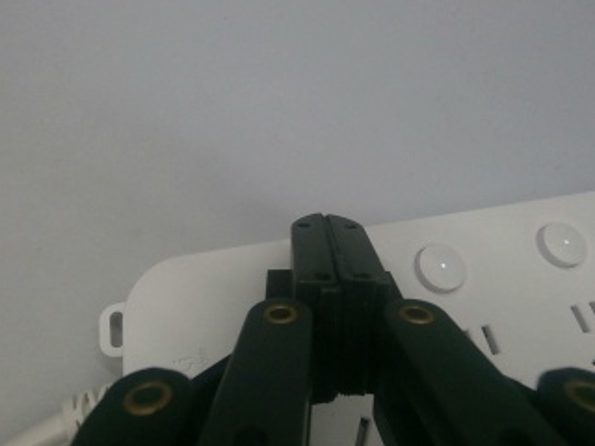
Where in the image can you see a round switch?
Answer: (441, 266)
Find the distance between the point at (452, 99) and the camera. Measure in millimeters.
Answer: About 204 mm.
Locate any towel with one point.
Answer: No towel in view, so I can't say.
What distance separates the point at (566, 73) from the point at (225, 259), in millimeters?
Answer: About 220 mm.
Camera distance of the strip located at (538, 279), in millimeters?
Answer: About 126 mm.
